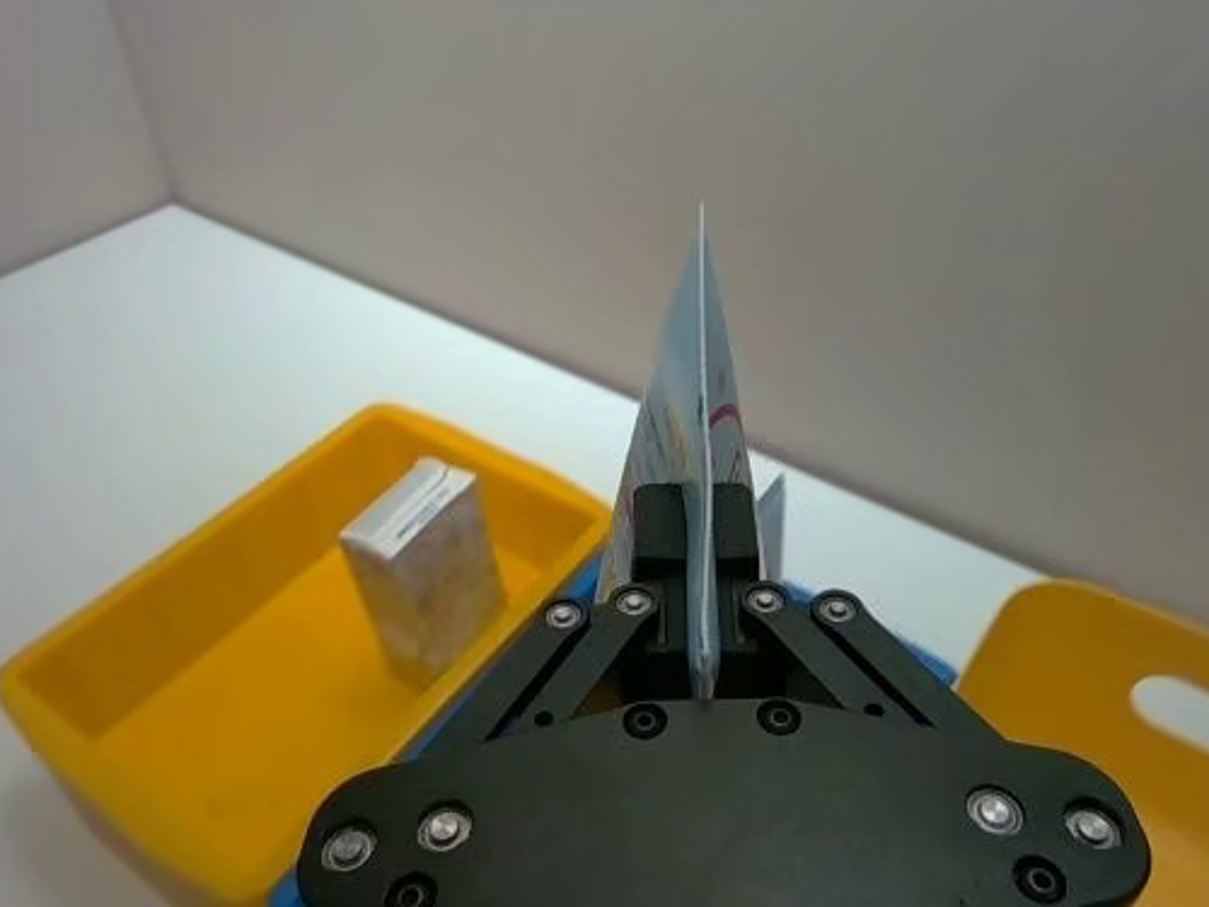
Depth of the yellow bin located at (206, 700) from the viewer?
About 47.4 centimeters
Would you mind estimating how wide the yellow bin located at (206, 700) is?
About 24.3 centimeters
